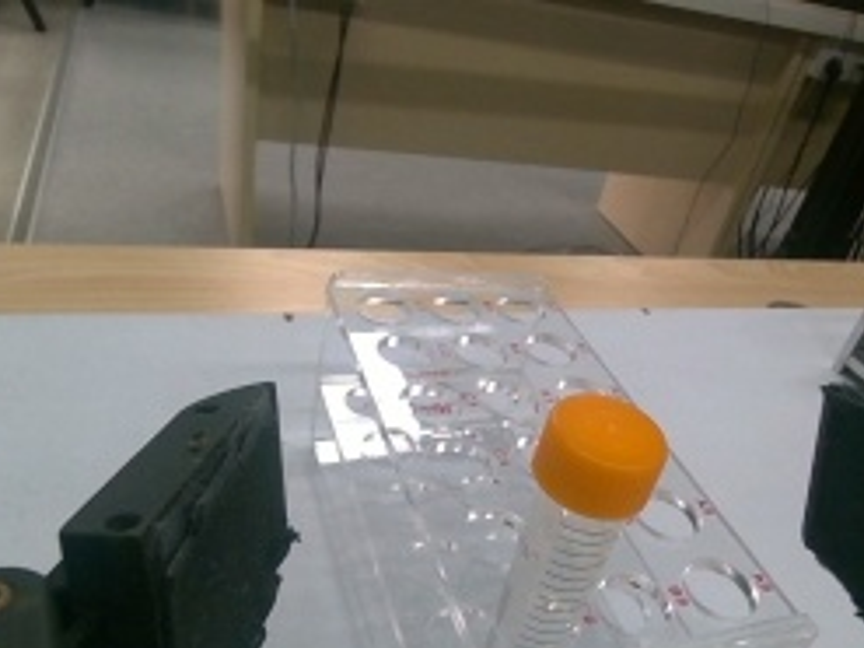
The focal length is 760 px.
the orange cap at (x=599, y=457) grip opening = 2 centimeters
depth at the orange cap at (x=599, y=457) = 12 centimeters
